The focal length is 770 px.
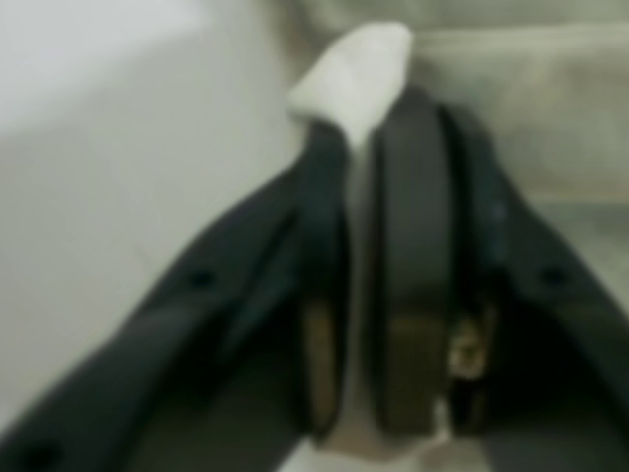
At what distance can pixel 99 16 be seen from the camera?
0.159 m

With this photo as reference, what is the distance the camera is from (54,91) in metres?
0.171

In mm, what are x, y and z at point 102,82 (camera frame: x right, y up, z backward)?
(-44, 32, -165)

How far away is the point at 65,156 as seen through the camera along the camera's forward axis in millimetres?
177

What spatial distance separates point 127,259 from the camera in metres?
0.183

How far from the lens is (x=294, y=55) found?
14.5 cm

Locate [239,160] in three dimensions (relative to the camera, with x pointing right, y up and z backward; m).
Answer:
(-0.015, 0.016, -0.160)

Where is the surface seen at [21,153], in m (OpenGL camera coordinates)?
(-0.066, 0.019, -0.181)

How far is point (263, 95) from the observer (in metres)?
0.152

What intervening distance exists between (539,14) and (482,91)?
0.047ft

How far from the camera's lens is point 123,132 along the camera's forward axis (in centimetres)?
16.9

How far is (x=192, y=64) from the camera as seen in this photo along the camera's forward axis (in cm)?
15.5

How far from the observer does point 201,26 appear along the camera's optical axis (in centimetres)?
15.0

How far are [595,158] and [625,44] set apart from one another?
18mm
